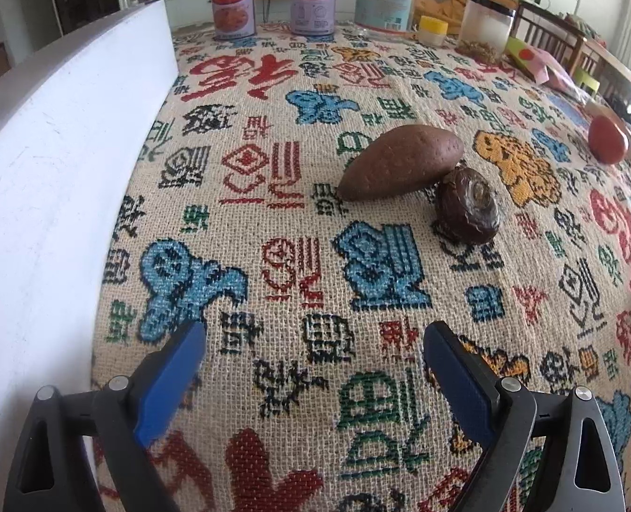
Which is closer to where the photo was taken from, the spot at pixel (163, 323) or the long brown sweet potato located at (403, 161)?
the spot at pixel (163, 323)
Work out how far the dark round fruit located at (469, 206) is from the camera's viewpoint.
5.4 inches
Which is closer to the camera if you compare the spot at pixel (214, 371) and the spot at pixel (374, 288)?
the spot at pixel (214, 371)
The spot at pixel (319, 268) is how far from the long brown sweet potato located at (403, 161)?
2.8 inches
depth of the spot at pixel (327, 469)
3.7 inches
